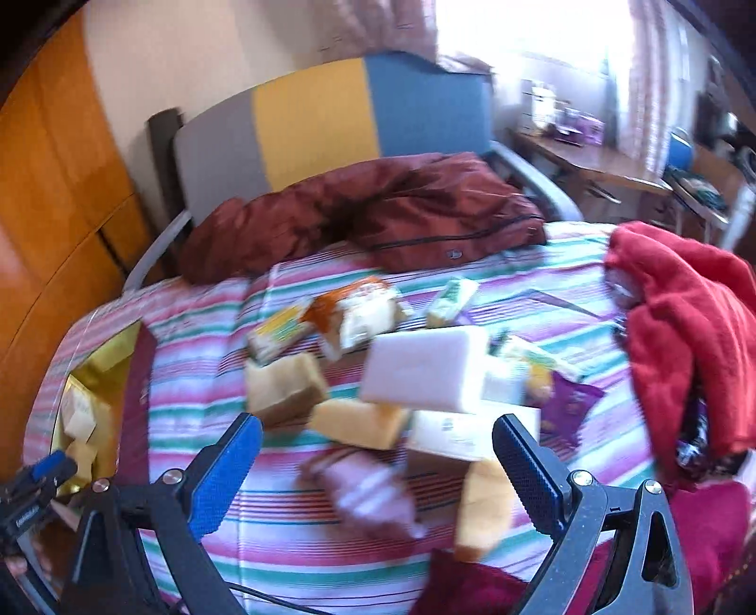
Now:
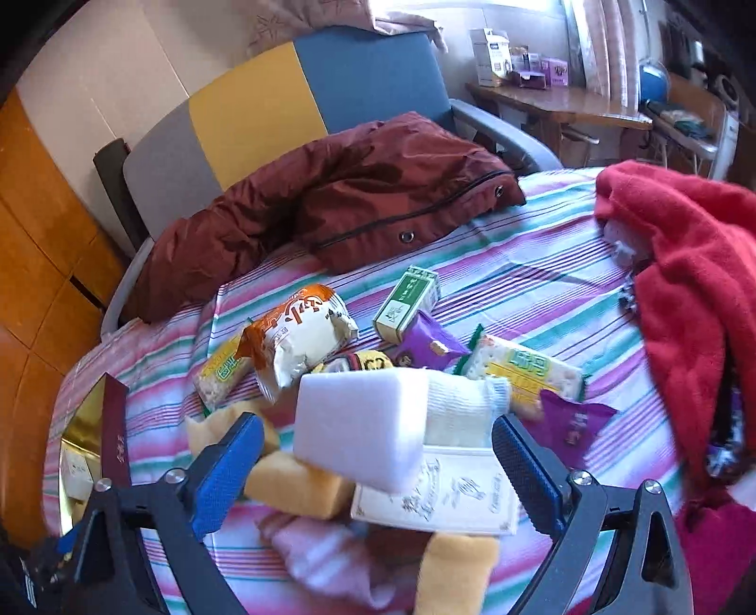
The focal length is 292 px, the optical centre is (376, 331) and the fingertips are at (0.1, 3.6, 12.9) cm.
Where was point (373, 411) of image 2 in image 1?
[449, 354]
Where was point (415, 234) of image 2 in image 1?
[461, 253]
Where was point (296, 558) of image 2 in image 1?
[346, 490]
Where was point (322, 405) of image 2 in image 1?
[399, 353]
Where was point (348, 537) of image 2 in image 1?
[394, 473]
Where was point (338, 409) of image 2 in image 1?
[415, 355]
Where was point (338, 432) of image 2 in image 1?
[413, 372]
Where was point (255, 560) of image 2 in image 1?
[291, 503]
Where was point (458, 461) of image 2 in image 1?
[493, 410]
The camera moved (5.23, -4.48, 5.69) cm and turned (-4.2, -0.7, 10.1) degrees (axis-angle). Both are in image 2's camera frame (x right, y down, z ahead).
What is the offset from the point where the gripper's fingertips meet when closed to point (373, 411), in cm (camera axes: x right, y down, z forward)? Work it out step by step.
Match in image 1: (449, 354)
Lens distortion: small
With the camera's turn undone = (449, 354) rotated by (4.2, 0.7, -10.1) degrees = (454, 319)
Shift in y = 319 - 411 = -92 px
Pixels from centre = 319 - 331 = -12 px
Depth = (focal length × move down - pixels from centre × move ahead) / shift = (292 × (-4.48) - (-12) × 5.69) / (-92) = (-1308.16 - (-68.28)) / (-92) = -1239.88 / (-92) = 13.5 cm
Right of the camera = (x - centre x) × depth / focal length = (373 - 376) × 13.5 / 292 = -0.1 cm
Down from the camera = (y - centre y) × depth / focal length = (411 - 331) × 13.5 / 292 = 3.7 cm
From the fingertips = (right, down, depth) - fingertips = (-0.1, 3.7, 13.5) - (0.1, 3.6, 12.9) = (-0.2, 0.1, 0.6) cm
Would closing now pinch that exact spot? maybe
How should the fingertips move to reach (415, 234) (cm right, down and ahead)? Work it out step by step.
Match in image 1: (461, 253)
Lens distortion: small
With the camera's turn undone = (461, 253) rotated by (4.2, 0.7, -10.1) degrees = (450, 215)
Shift in x = 450 - 415 = 35 px
Pixels from centre = 450 - 376 = 74 px
Depth = (focal length × move right - pixels from centre × move ahead) / shift = (292 × 5.23 - 74 × 5.69) / 35 = (1527.16 - 421.06) / 35 = 1106.1 / 35 = 31.6 cm
Right of the camera ≈ 4.4 cm
Down from the camera ≈ -11.0 cm
From the fingertips = (right, down, depth) - fingertips = (4.4, -11.0, 31.6) - (0.1, 3.6, 12.9) = (4.3, -14.6, 18.7) cm
Would closing now pinch that exact spot? no
